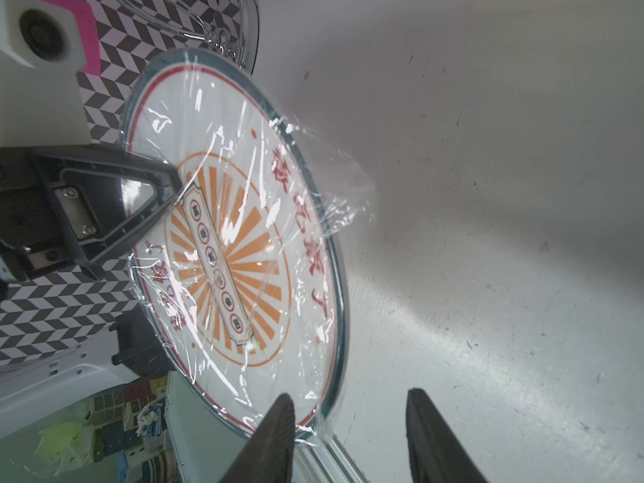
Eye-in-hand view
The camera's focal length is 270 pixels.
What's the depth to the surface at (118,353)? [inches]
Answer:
About 13.4 in.
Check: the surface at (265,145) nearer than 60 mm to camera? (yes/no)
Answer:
No.
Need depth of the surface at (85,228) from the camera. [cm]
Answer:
About 15.8 cm.
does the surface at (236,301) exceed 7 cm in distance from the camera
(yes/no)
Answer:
Yes.
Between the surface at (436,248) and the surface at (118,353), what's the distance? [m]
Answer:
About 0.392 m.
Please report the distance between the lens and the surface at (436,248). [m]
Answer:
About 0.198 m.
